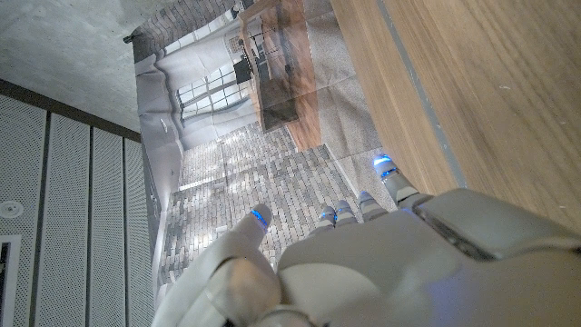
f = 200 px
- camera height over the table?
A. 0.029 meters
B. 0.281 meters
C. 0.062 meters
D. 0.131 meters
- D
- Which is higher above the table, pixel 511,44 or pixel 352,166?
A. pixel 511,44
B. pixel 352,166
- B
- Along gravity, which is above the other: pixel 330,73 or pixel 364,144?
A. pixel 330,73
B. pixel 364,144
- A
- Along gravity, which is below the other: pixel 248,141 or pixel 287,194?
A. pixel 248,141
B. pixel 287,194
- B
